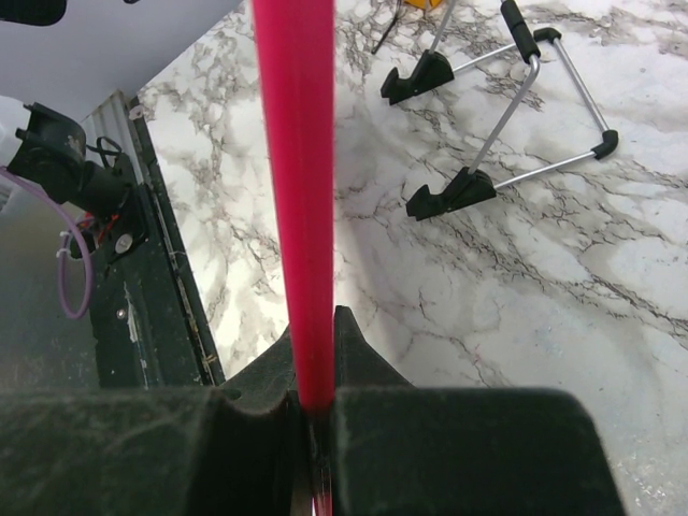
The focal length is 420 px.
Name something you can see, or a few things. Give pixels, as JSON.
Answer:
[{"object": "wire stand", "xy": [511, 112]}]

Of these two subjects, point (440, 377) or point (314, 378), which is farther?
point (440, 377)

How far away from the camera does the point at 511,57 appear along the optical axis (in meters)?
0.41

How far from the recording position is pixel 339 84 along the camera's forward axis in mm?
503

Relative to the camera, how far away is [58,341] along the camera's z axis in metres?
0.53

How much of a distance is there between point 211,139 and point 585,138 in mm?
448

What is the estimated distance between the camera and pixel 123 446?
31 millimetres

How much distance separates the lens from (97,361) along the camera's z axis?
48.2 cm

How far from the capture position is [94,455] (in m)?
0.03

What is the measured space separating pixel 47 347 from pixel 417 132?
524mm

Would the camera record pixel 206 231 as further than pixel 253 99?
No

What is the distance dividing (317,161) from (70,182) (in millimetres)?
567

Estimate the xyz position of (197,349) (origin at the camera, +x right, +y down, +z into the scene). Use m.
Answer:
(-0.154, 0.092, 0.432)

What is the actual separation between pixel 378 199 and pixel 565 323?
0.20 m

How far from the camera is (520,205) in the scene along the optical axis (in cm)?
34.2

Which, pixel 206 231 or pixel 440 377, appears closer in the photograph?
pixel 440 377

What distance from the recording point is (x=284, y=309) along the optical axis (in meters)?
0.40

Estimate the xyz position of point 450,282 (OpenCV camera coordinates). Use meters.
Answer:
(0.084, 0.018, 0.341)
